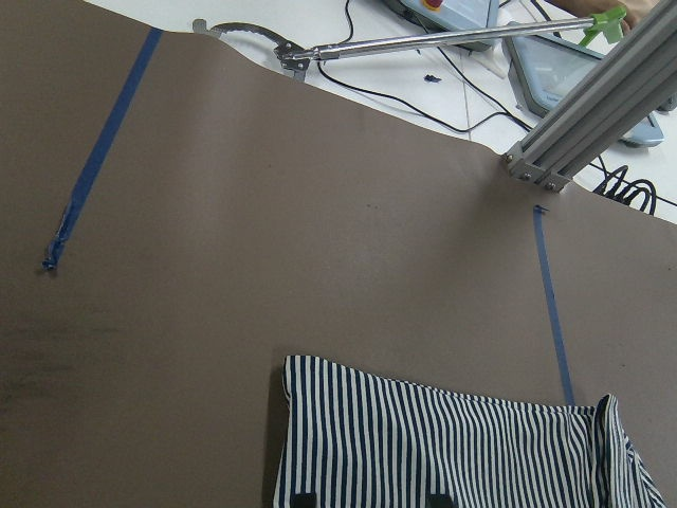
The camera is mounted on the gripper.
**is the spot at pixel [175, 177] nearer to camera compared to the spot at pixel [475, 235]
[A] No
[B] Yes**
B

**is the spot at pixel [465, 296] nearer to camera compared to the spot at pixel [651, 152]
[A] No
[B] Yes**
B

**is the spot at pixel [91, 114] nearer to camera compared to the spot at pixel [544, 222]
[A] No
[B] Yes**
B

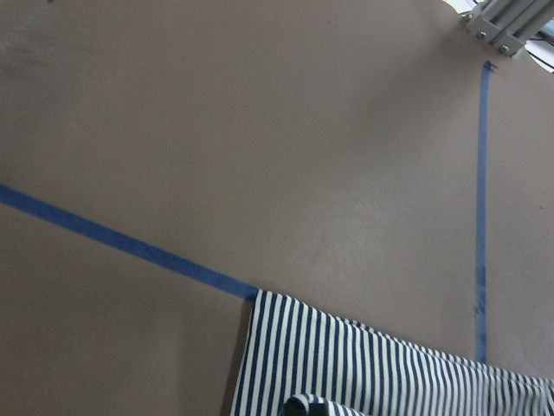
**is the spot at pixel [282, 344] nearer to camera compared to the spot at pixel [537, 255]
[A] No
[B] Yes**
B

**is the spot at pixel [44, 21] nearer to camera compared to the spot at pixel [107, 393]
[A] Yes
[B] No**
B

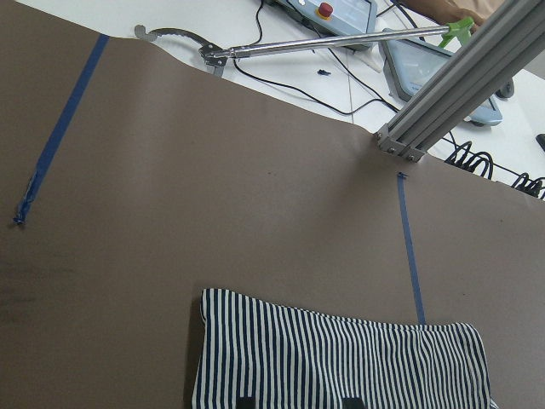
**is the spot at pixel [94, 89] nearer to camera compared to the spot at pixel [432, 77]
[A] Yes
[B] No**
A

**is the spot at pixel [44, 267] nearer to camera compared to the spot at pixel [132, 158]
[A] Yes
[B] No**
A

